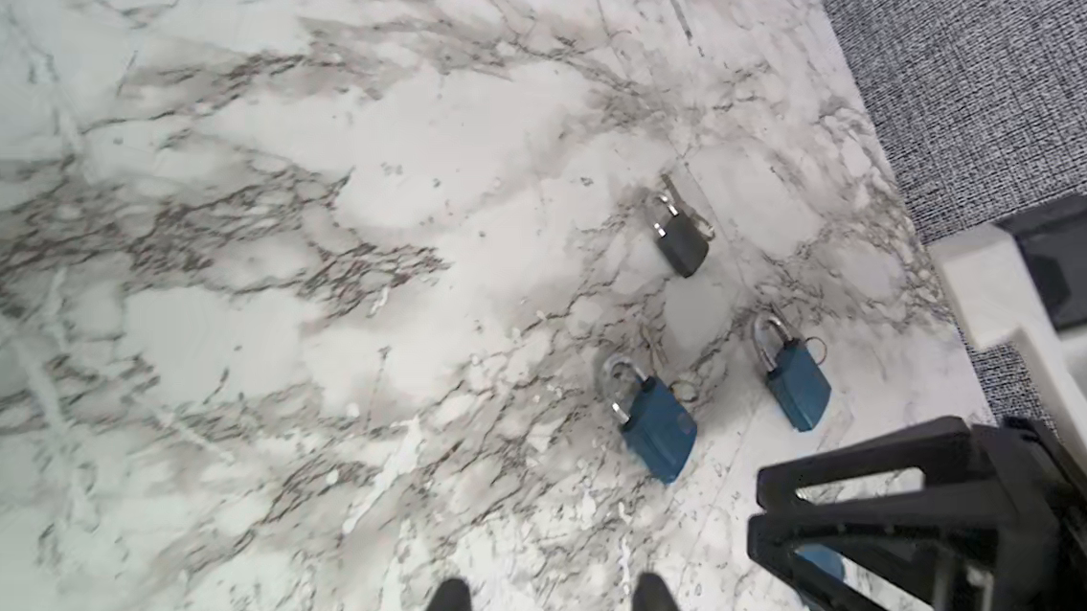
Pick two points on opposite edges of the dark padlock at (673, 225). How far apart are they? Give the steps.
True span ~ 4.7 cm
Edge pixels: (652, 200), (703, 260)
Span in pixels = sqrt((703 - 652)**2 + (260 - 200)**2) = 79 px
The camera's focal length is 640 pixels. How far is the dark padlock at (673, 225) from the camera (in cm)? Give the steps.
Depth = focal length * true span / span in pixels = 640 * 4.7 / 79 = 38.1 cm
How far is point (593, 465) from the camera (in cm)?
30.7
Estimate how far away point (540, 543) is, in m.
0.275
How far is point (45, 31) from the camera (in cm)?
22.7
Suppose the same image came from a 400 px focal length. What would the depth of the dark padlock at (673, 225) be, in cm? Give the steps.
Depth = focal length * true span / span in pixels = 400 * 4.7 / 79 = 23.8 cm
